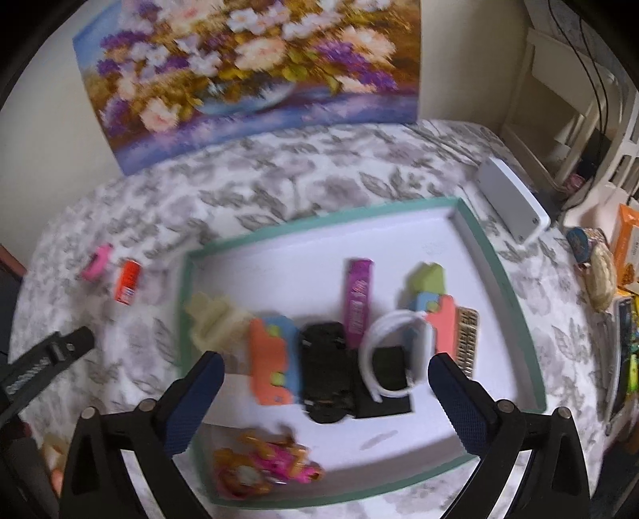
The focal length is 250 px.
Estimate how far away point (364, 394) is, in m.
0.149
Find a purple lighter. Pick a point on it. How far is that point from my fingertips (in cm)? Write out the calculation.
Where the fingertips would meet: at (326, 348), depth ≈ 12.9 cm
Purple lighter: at (358, 298), depth ≈ 19.9 cm
Forward = object depth − fingertip depth = 19.9 − 12.9 = 7.0 cm
Right of the fingertips ≈ 2.7 cm
Down from the fingertips ≈ -2.3 cm
Distance = √(forward² + right² + down²) = √(7.0² + 2.7² + (-2.3)²) = 7.8 cm
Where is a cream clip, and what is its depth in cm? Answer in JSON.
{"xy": [214, 323], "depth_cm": 18.1}
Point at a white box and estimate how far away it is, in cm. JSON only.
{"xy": [513, 204], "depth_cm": 21.6}
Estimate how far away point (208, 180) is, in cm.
30.2
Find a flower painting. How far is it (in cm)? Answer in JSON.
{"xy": [248, 76], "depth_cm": 25.9}
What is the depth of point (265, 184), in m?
0.284
